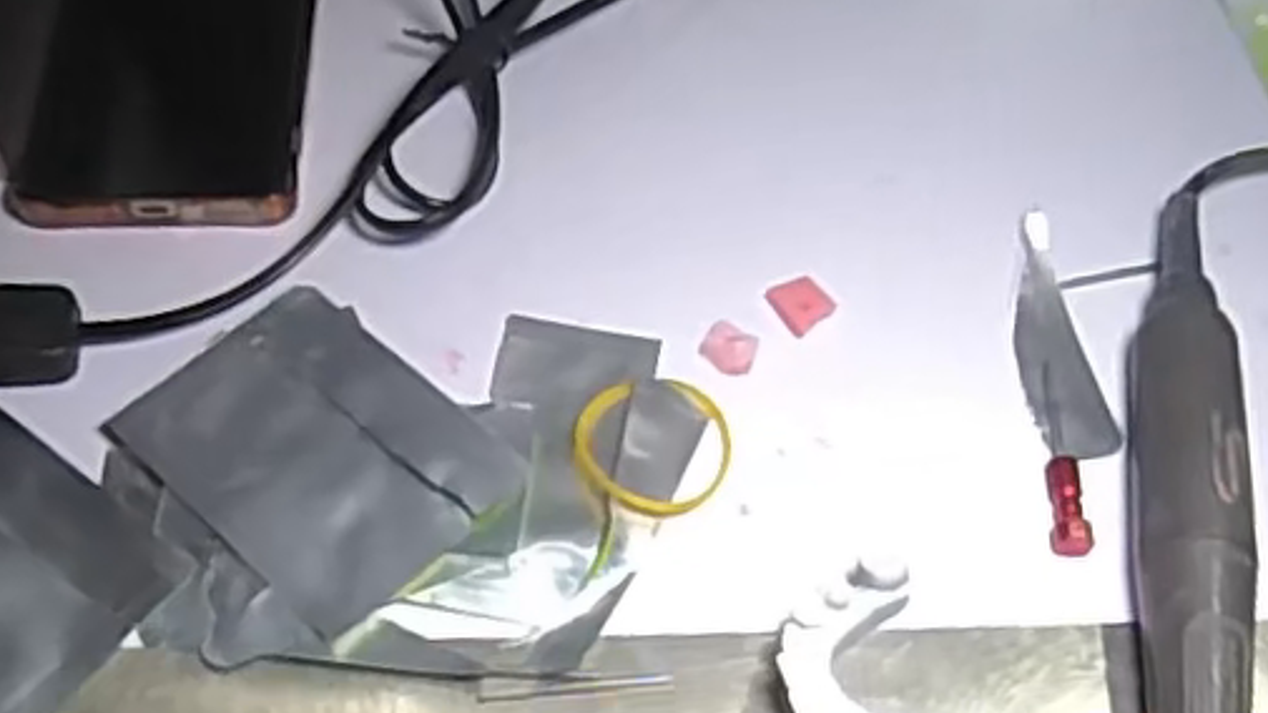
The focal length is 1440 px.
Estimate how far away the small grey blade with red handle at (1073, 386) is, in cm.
38.6
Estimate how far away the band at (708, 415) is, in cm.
36.9
